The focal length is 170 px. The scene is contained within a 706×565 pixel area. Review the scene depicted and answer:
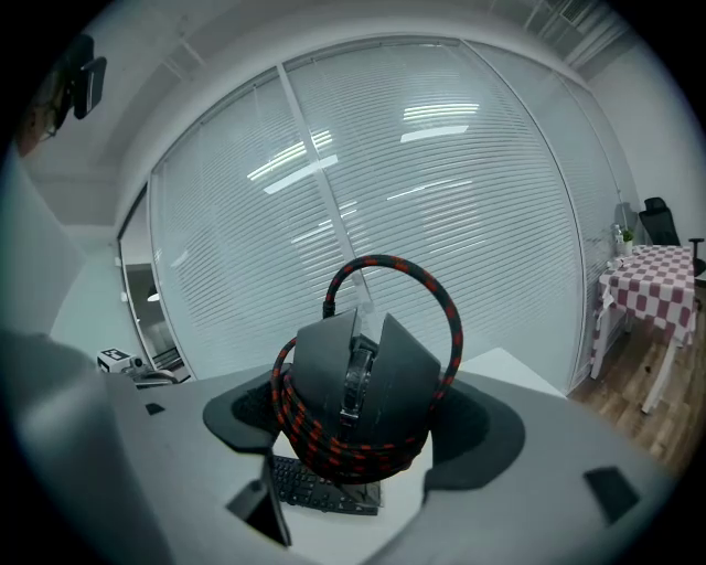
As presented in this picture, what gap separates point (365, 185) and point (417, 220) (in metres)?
0.220

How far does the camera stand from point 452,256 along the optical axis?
54.2cm

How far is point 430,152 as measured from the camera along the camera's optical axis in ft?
1.674

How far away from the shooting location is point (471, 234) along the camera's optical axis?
1.736 feet

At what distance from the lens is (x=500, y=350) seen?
0.520m

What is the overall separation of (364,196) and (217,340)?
0.955 metres

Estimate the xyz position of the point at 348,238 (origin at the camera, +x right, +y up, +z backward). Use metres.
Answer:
(-0.021, 0.148, -0.567)

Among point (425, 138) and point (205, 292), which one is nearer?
point (425, 138)

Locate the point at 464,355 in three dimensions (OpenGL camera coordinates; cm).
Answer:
(44.6, -30.0, -56.5)

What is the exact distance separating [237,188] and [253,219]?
190 millimetres

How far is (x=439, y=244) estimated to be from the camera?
1.779ft

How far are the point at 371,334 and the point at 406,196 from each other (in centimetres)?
51.3

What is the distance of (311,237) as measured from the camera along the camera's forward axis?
584mm

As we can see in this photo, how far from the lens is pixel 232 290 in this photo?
0.643 metres

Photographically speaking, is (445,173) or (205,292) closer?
(445,173)

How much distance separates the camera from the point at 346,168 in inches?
21.40

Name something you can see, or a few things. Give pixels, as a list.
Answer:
- black mouse (365,380)
- keyboard (313,486)
